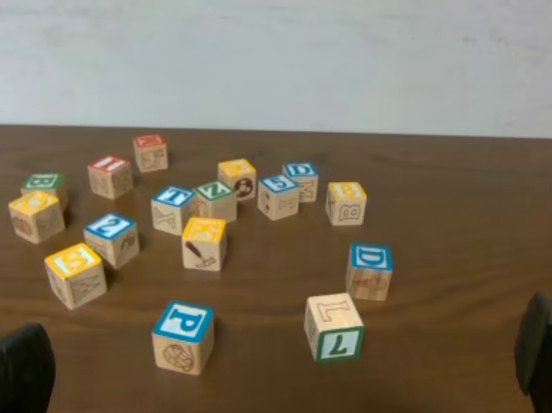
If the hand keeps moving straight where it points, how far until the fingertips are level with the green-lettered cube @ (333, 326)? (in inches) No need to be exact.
roughly 6 in
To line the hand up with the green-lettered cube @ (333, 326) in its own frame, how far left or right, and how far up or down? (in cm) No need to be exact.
right 3 cm, down 12 cm
